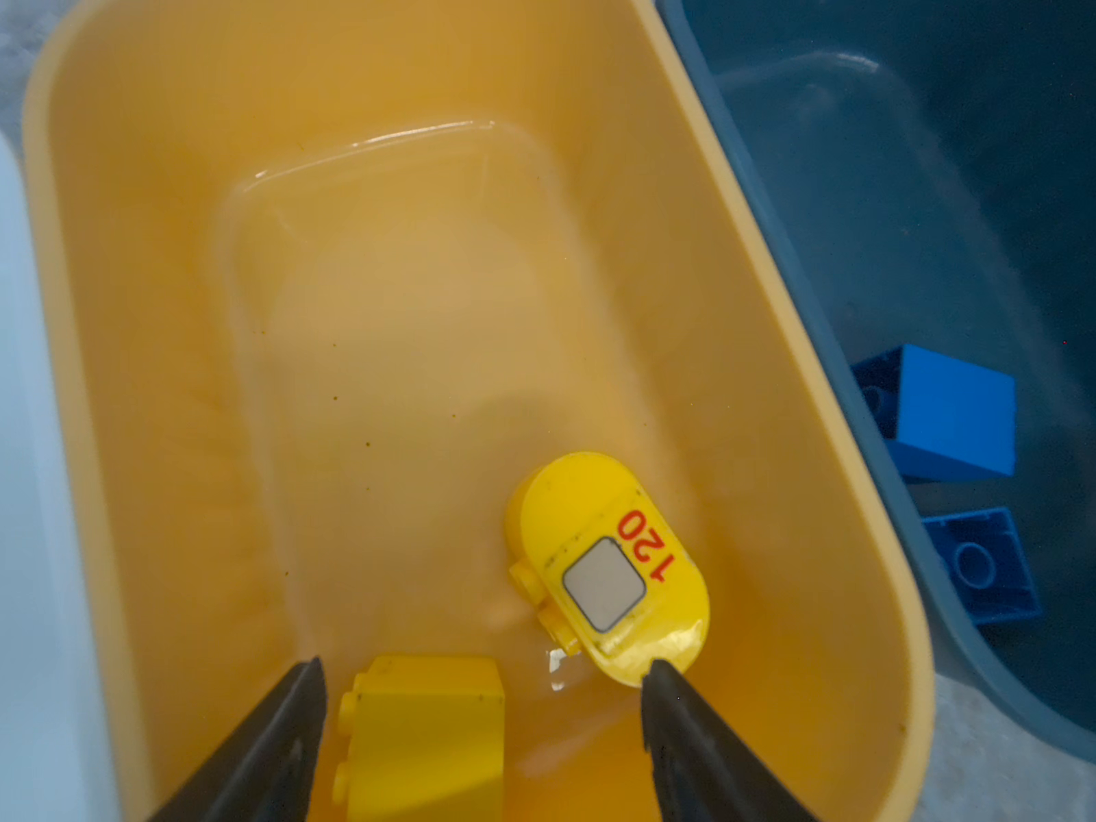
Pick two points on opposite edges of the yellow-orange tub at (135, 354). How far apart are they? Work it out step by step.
Real size ≈ 17.3 cm
Edges: (61, 411), (840, 411)
Size in pixels = 840 - 61 = 779 px
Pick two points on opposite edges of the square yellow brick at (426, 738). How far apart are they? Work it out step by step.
Real size ≈ 3.9 cm
Edges: (349, 738), (504, 738)
Size in pixels = 504 - 349 = 155 px
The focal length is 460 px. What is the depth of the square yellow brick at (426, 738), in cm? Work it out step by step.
Distance from the camera = focal length * real size / size in pixels = 460 * 3.9 / 155 = 11.6 cm
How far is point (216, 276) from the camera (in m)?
0.165
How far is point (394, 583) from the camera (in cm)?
15.3
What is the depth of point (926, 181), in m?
0.200
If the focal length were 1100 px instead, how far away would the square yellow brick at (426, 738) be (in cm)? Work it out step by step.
Distance from the camera = focal length * real size / size in pixels = 1100 * 3.9 / 155 = 27.7 cm
